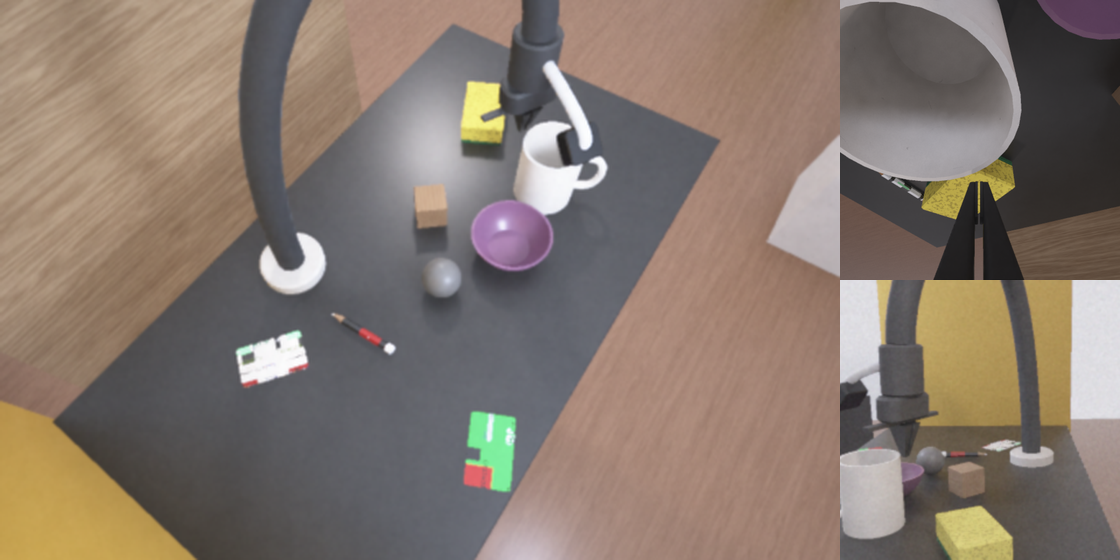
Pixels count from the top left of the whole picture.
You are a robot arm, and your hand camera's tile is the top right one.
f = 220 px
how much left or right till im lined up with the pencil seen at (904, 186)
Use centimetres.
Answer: Left by 9.8 centimetres.
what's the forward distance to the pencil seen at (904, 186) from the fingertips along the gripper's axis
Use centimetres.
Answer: About 9.1 centimetres.
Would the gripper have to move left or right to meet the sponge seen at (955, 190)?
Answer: Left.
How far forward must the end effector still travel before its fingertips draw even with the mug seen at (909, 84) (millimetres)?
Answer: About 80 millimetres.
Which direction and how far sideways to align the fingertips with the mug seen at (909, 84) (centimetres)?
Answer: Left by 5.2 centimetres.
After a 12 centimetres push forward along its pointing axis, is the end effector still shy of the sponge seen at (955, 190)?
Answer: No.
